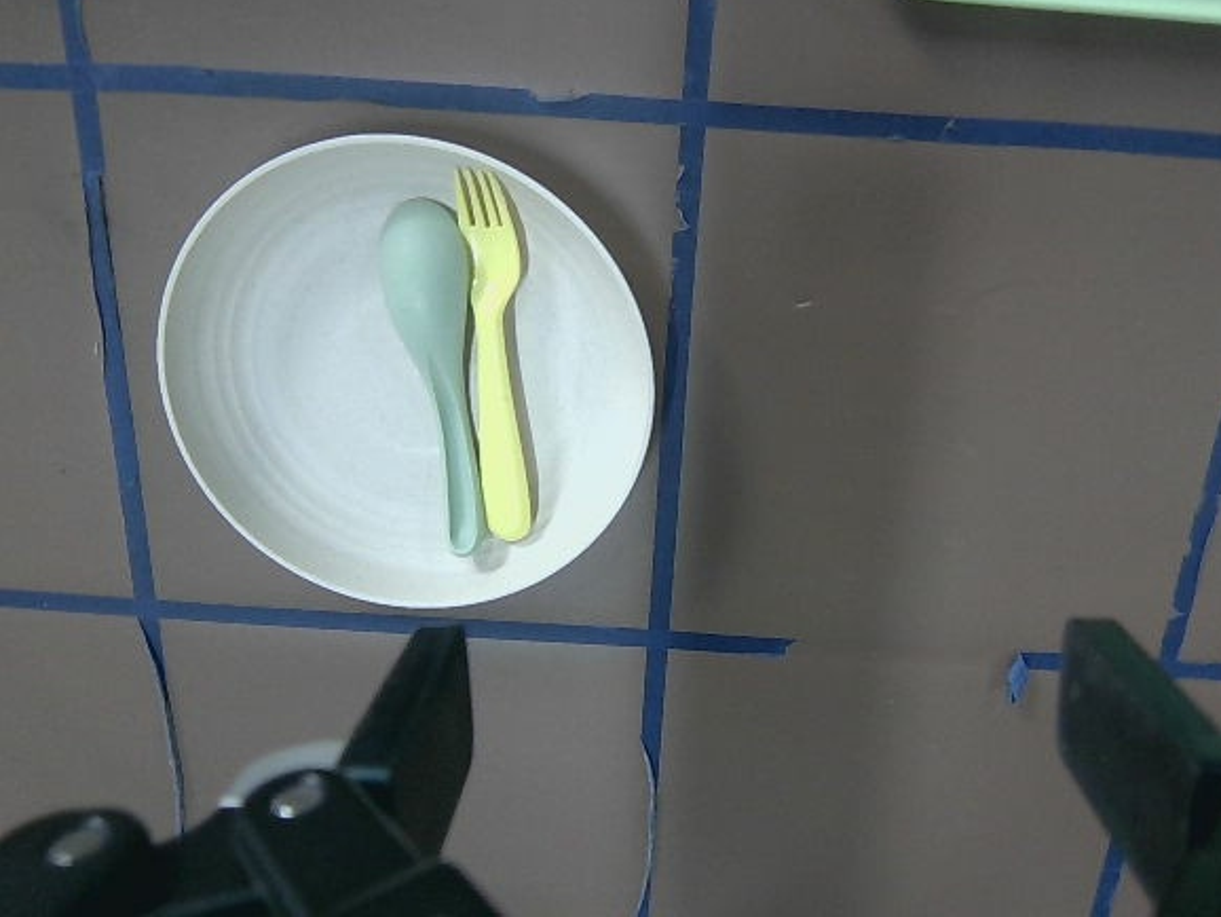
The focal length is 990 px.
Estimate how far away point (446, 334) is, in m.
0.40
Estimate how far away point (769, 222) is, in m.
0.40
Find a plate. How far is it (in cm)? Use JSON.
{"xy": [301, 415], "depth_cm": 42.3}
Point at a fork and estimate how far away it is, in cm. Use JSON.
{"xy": [484, 208], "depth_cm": 38.5}
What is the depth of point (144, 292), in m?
0.41
